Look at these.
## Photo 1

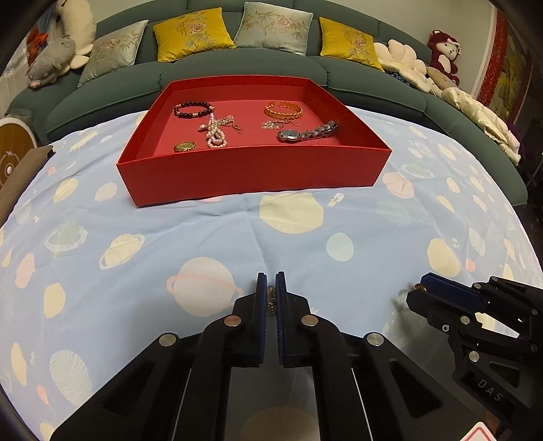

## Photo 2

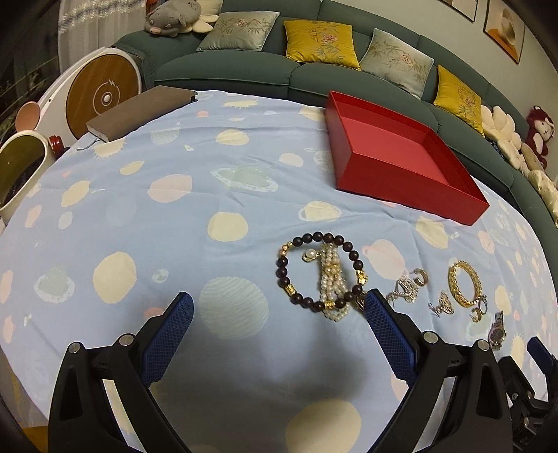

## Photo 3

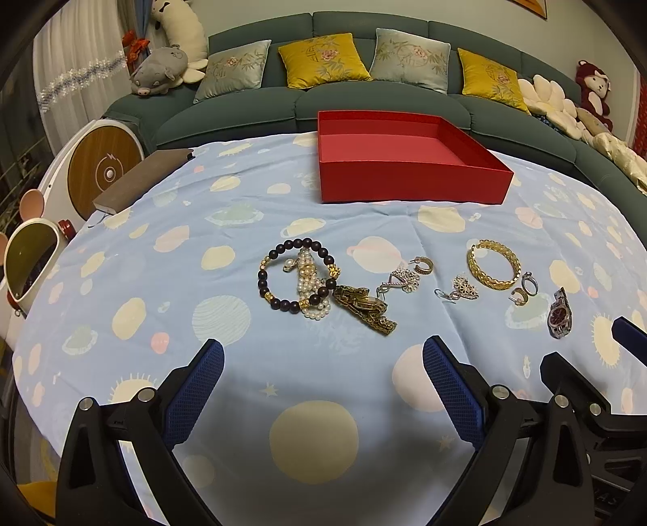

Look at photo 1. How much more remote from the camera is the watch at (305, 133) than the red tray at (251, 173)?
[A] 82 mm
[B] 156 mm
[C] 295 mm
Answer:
[A]
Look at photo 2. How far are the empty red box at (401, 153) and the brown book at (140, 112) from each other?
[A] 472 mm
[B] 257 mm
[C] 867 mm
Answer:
[A]
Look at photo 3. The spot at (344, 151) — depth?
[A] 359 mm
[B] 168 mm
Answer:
[A]
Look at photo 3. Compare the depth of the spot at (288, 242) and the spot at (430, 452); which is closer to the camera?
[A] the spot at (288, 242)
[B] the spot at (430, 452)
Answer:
[B]
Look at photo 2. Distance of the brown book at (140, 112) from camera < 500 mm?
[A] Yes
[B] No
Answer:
[A]
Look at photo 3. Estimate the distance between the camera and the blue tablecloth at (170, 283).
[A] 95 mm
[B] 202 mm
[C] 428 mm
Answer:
[B]
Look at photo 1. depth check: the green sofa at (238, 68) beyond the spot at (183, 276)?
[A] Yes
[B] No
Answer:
[A]
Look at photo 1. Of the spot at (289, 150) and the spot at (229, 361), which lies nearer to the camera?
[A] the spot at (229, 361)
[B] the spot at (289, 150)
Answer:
[A]
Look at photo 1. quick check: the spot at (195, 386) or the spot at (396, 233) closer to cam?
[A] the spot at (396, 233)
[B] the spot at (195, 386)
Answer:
[B]
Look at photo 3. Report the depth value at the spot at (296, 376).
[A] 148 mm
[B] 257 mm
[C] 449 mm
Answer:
[A]
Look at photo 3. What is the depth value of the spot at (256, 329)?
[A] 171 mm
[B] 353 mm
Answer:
[A]
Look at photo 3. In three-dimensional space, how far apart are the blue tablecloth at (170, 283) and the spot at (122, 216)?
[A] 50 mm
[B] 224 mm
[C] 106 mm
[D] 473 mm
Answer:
[B]
